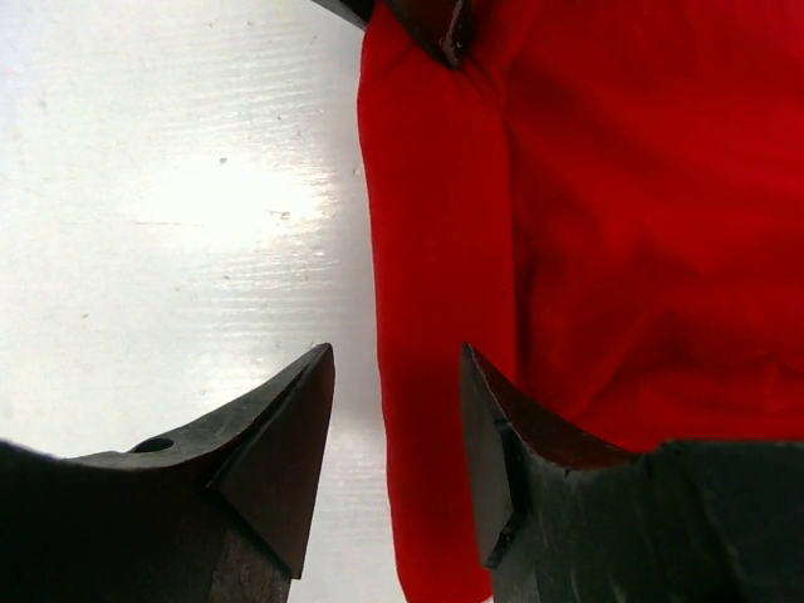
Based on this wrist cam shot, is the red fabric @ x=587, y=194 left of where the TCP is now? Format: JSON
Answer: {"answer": false}
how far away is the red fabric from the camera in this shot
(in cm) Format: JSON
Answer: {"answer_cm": 19.2}
